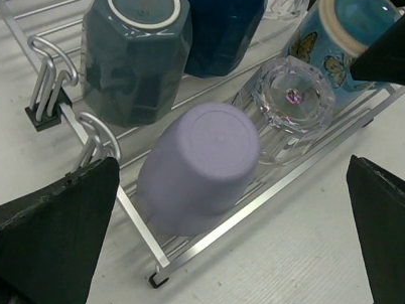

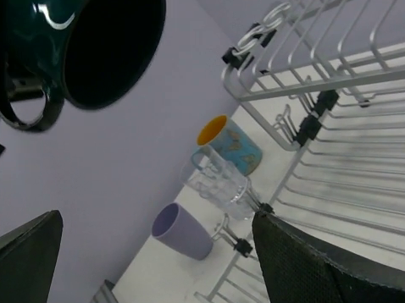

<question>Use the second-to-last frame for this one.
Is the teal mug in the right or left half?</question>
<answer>Right</answer>
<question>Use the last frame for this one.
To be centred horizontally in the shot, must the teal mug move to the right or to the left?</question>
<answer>Right</answer>
